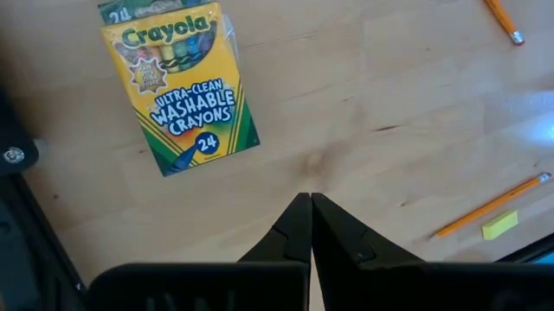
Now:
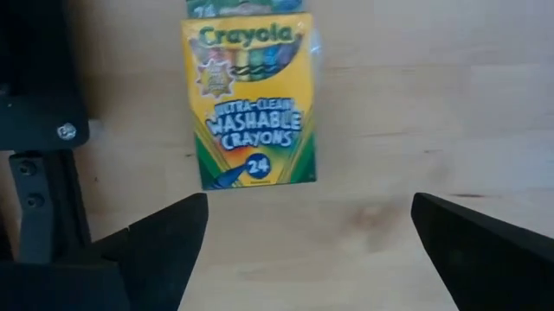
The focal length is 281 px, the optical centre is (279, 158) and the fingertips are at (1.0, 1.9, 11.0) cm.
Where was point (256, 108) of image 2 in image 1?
[192, 94]
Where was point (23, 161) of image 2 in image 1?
out of view
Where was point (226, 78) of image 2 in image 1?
[158, 72]
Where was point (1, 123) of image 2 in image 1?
out of view
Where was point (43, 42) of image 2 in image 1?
out of view
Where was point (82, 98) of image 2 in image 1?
[19, 120]
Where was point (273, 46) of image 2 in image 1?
[192, 36]
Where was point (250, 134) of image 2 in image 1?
[193, 117]
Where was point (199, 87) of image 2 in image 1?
[136, 86]
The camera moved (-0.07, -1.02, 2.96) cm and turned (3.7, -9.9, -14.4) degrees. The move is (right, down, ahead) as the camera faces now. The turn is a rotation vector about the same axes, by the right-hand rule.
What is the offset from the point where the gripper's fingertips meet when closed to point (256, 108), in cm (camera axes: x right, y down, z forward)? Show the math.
In image 1: (192, 94)
Lens distortion: small
Without the rotation = (192, 94) rotated by (-3.7, 9.9, 14.4) degrees = (259, 102)
Shift in y = 102 − 108 = -6 px, too small to triangulate
Depth ≈ 15.7 cm
Right of the camera = (x − centre x) × depth ÷ focal length = (256 − 279) × 15.7 ÷ 281 = -1.3 cm
Down from the camera = (y − centre y) × depth ÷ focal length = (108 − 158) × 15.7 ÷ 281 = -2.8 cm
From the fingertips = (right, down, depth) − fingertips = (-1.3, -2.8, 15.7) − (1.0, 1.9, 11.0) = (-2.3, -4.7, 4.7) cm
Between the fingers? no
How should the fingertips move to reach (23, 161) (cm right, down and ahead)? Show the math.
In image 1: out of view, so can't triangulate
Depth ≈ 16.1 cm
Right of the camera = (x − centre x) × depth ÷ focal length = (23 − 279) × 16.1 ÷ 281 = -14.7 cm
Down from the camera = (y − centre y) × depth ÷ focal length = (161 − 158) × 16.1 ÷ 281 = 0.2 cm
From the fingertips = (right, down, depth) − fingertips = (-14.7, 0.2, 16.1) − (1.0, 1.9, 11.0) = (-15.7, -1.7, 5.1) cm
Between the fingers? no
